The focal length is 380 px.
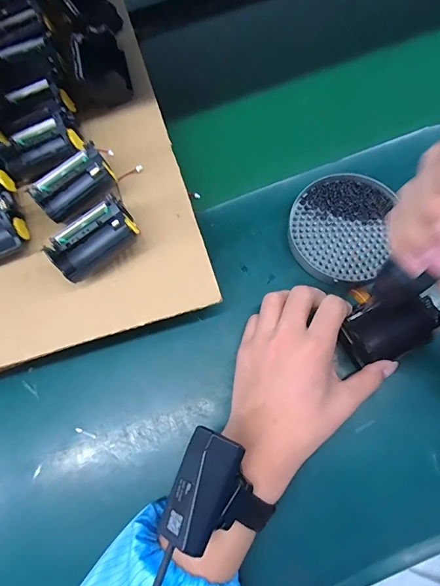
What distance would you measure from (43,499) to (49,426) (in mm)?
63

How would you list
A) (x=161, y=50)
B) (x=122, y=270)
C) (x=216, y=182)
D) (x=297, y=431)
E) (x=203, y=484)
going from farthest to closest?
(x=161, y=50), (x=216, y=182), (x=122, y=270), (x=297, y=431), (x=203, y=484)

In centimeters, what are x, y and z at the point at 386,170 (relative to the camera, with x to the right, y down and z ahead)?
(17.9, -13.2, 40.4)

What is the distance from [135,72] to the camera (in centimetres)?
40.9

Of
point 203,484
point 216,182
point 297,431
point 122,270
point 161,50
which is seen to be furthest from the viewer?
point 161,50

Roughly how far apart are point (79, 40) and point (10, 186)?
171 mm

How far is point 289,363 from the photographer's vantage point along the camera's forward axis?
279 mm

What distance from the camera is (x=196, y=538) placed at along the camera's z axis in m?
0.226

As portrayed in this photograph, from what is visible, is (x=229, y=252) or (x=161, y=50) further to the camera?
(x=161, y=50)

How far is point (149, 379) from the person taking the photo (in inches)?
13.63

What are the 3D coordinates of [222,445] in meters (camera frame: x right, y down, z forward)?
(0.002, 0.099, 0.244)

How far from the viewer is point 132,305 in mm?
315

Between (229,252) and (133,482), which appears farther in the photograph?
(229,252)

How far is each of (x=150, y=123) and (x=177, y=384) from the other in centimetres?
26.2

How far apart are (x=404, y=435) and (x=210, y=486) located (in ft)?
0.618

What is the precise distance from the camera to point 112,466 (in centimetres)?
33.5

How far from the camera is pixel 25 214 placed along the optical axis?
343mm

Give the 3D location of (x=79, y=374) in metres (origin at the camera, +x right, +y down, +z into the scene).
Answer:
(-0.131, 0.076, 0.350)

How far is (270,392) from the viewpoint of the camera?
0.912ft

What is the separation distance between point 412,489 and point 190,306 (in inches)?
9.66

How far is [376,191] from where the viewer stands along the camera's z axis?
0.380 metres

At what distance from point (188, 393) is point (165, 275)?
0.360ft
